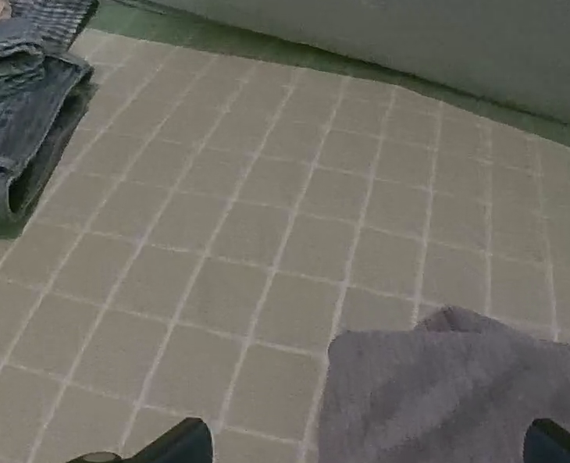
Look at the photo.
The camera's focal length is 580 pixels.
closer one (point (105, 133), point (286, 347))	point (286, 347)
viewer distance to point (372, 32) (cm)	42.8
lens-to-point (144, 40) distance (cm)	49.7
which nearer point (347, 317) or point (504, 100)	point (347, 317)
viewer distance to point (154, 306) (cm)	28.7
